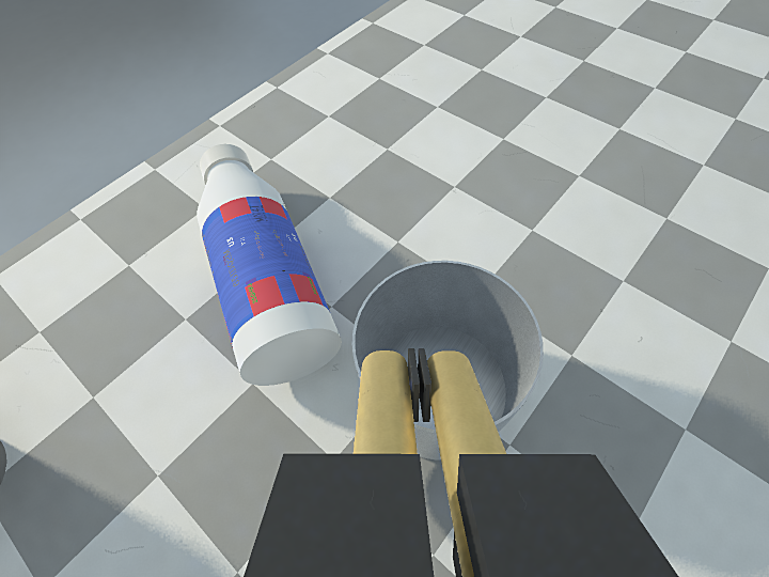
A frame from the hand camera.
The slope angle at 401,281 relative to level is 89°.
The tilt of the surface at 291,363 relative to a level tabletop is 90°.
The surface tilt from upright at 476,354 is 90°.
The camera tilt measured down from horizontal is 58°.
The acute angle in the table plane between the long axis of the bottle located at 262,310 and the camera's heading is 19°.
